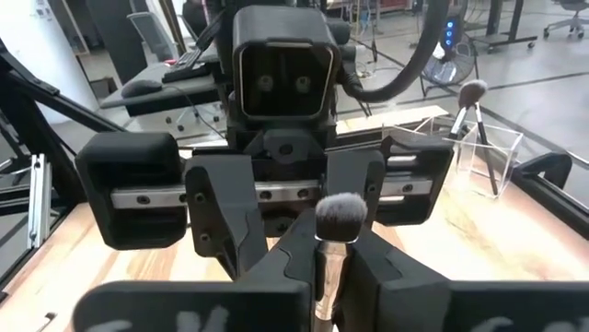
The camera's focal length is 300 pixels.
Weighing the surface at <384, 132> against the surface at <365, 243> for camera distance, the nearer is the surface at <365, 243>.
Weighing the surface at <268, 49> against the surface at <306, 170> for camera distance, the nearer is the surface at <268, 49>.
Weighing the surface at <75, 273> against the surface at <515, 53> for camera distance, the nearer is the surface at <75, 273>.
